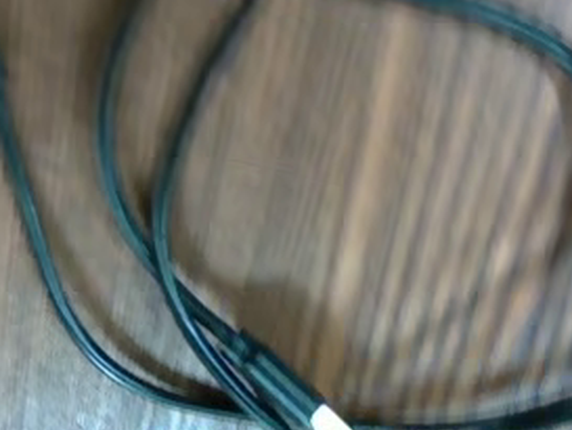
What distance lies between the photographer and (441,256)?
133 millimetres

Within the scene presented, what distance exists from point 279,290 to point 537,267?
4.8 cm

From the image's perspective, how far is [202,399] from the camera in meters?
0.142

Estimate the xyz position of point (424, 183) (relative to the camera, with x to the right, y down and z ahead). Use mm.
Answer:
(25, -5, 129)

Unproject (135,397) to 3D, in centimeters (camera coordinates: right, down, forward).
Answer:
(-3.3, 4.0, 14.3)

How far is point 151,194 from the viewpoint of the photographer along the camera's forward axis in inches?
5.14

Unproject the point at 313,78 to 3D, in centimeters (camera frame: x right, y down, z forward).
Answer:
(0.4, -2.4, 12.5)

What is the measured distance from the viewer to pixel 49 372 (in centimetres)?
14.2

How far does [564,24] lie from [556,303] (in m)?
0.050

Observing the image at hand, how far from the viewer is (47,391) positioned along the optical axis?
143 mm

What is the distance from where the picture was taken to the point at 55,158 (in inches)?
5.09

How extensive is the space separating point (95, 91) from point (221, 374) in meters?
0.061

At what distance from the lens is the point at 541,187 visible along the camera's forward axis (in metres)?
0.129

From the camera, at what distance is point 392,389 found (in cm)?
14.1

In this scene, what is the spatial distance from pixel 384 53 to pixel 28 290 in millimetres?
84

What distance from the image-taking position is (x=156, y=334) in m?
0.139

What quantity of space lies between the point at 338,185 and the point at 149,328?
4.8cm

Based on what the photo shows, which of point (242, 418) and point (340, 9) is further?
point (242, 418)

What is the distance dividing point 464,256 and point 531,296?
1.5cm
